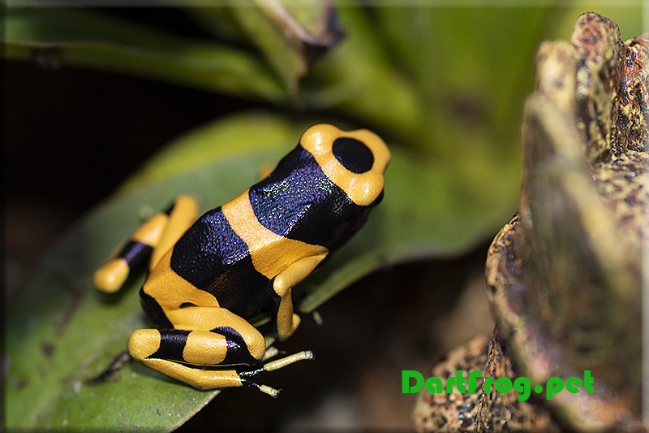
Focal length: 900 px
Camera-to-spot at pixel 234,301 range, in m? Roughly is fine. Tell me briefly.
The spot at pixel 234,301 sits about 0.09 m away.
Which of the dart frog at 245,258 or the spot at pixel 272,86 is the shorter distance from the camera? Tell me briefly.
I'd say the dart frog at 245,258.
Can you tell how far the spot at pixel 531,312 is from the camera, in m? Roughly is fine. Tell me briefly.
Maybe 0.07 m.
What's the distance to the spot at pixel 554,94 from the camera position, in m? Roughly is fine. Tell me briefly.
It's roughly 0.06 m from the lens.
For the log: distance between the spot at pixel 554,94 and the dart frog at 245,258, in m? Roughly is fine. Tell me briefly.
That's roughly 0.03 m.
